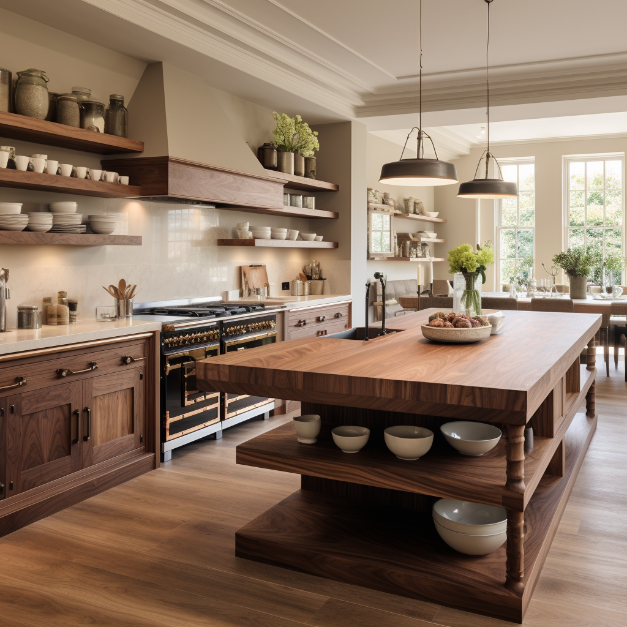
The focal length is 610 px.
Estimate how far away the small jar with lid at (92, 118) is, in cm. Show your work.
Edge pixels: (91, 100), (91, 129)
Actual size ≈ 18.4 cm
Apparent size = 129 − 100 = 29 px
Distance from the camera = focal length × actual size ÷ apparent size = 610 × 18.4 ÷ 29 = 387.0 cm
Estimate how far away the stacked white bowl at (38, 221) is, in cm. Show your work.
Edge pixels: (28, 222), (52, 222)
Actual size ≈ 14.1 cm
Apparent size = 52 − 28 = 24 px
Distance from the camera = focal length × actual size ÷ apparent size = 610 × 14.1 ÷ 24 = 358.4 cm
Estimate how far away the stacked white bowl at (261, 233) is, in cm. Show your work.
Edge pixels: (249, 229), (271, 230)
Actual size ≈ 20.1 cm
Apparent size = √((271 − 249)² + (230 − 229)²) = 22 px
Distance from the camera = focal length × actual size ÷ apparent size = 610 × 20.1 ÷ 22 = 557.3 cm
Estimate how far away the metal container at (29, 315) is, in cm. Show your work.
Edge pixels: (17, 317), (41, 317)
Actual size ≈ 13.8 cm
Apparent size = 41 − 17 = 24 px
Distance from the camera = focal length × actual size ÷ apparent size = 610 × 13.8 ÷ 24 = 350.8 cm
